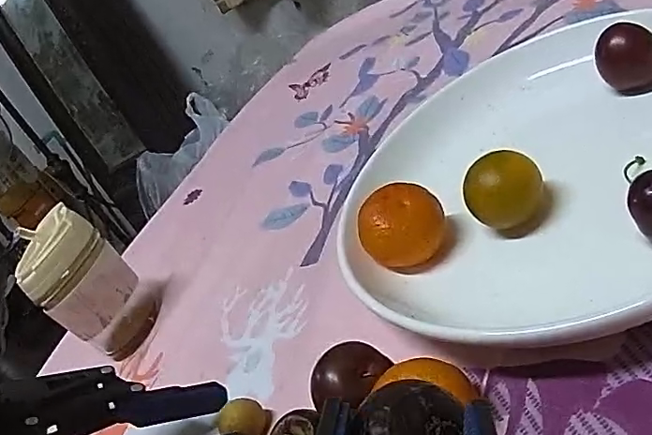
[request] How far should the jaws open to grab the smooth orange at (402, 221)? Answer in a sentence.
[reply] To fit around the smooth orange at (402, 221), the fingers should spread 1.7in.
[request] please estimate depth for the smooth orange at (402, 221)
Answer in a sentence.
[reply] The smooth orange at (402, 221) is at a depth of 10.9in.
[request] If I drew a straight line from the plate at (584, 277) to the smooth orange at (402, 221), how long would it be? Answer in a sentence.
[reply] The distance separating the plate at (584, 277) and the smooth orange at (402, 221) is roughly 3.6in.
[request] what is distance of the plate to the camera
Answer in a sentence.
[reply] The plate has a depth from the camera of 9.3in.
